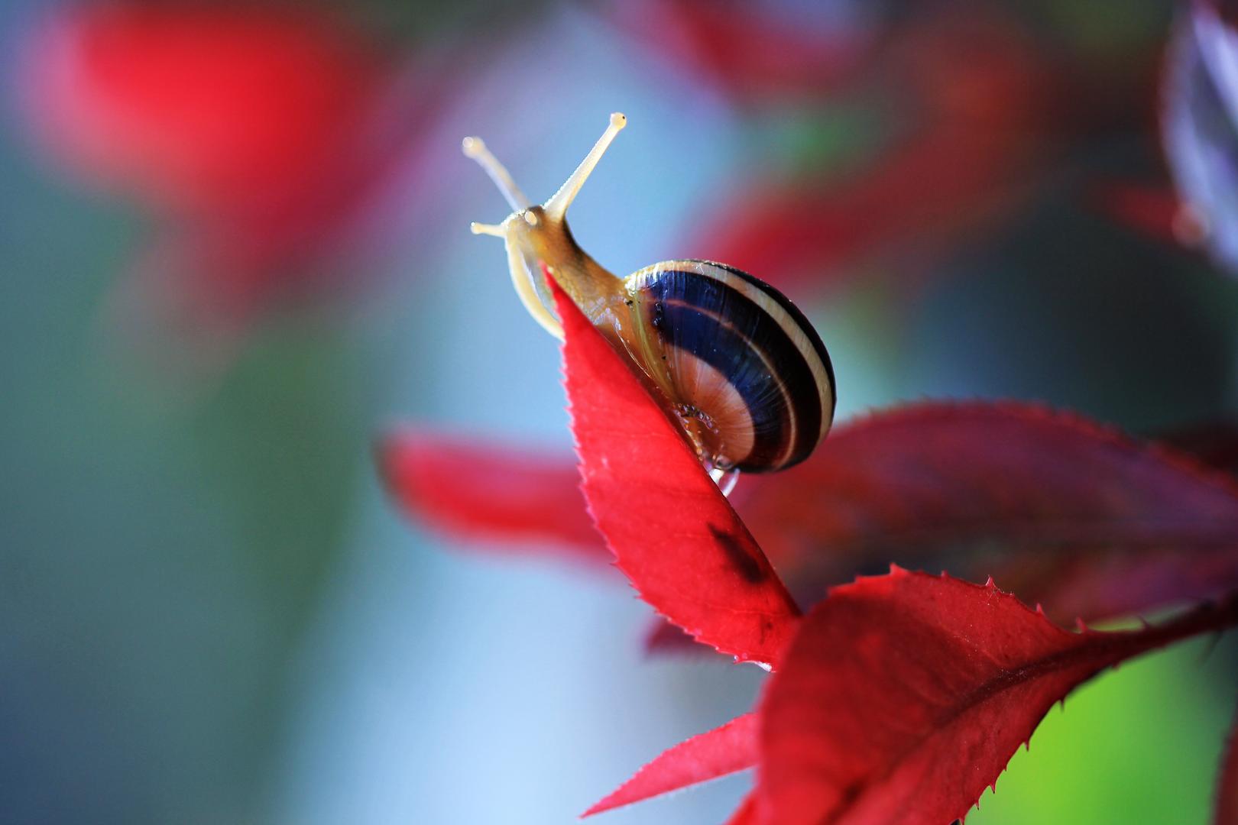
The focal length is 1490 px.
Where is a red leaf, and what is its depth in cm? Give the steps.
Location: (666, 505)
Edge pixels: (547, 279), (763, 661)
Apparent span = √((763 - 547)² + (661 - 279)²) = 439 px
Physical span ≈ 3.4 cm
Depth = focal length · physical span / apparent span = 1490 · 3.4 / 439 = 11.5 cm
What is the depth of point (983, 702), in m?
0.113
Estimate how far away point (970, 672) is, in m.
0.112
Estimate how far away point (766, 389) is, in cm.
14.2
